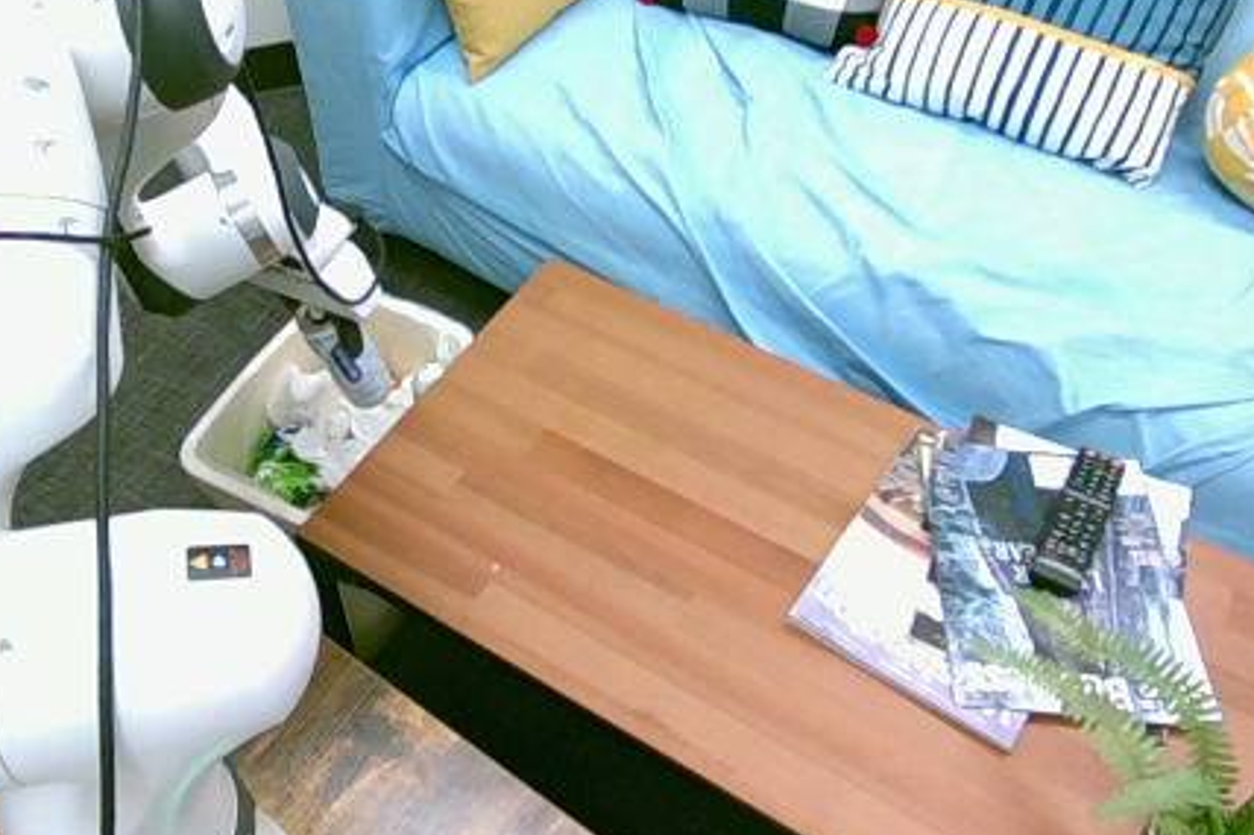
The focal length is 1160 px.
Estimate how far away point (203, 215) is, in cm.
96.4
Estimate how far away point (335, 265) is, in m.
1.104
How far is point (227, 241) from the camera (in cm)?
96.9
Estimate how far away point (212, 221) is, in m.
0.964
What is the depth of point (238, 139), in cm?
99.1
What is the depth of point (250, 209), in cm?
97.1
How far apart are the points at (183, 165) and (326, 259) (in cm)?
28.6
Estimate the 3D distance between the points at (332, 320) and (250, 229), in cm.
24.4
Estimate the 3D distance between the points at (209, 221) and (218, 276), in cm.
4.8
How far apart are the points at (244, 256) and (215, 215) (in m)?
0.042
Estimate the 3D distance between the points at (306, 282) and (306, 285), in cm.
0.6
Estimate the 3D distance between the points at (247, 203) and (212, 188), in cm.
3.2
